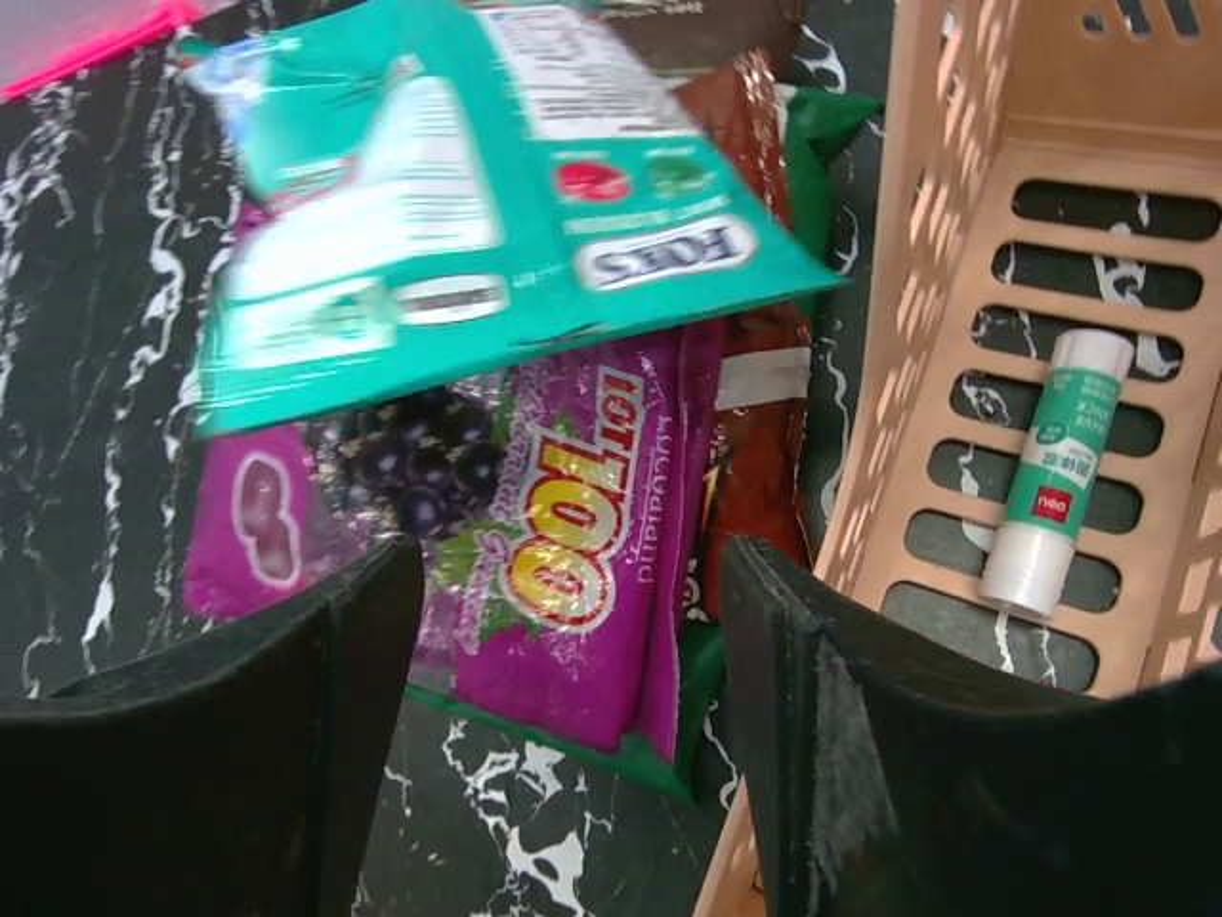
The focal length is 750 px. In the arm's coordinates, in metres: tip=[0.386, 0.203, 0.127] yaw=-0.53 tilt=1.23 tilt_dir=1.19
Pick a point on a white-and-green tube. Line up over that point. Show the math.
White-and-green tube: at (1051, 469)
Spot straight below the gripper: (644, 585)
Error right in the image ≈ 0.103 m
Error up in the image ≈ 0.032 m
Image right, in the arm's axes = (cos(yaw), sin(yaw)) = (cos(-0.53), sin(-0.53)) = (0.863, -0.506)
Image up, in the arm's axes = (-sin(yaw), cos(yaw)) = (0.506, 0.863)
Move = error right · image right + error up · image up = 0.103 · (0.863, -0.506) + 0.032 · (0.506, 0.863) = (0.105, -0.025) m
New position = tip + move = (0.386, 0.203) + (0.105, -0.025) = (0.491, 0.178) m
Distance to move = √(0.105² + (-0.025)²) = 0.108 m
Lined up already (within 0.02 m)? 0.108 ≥ 0.02, so no
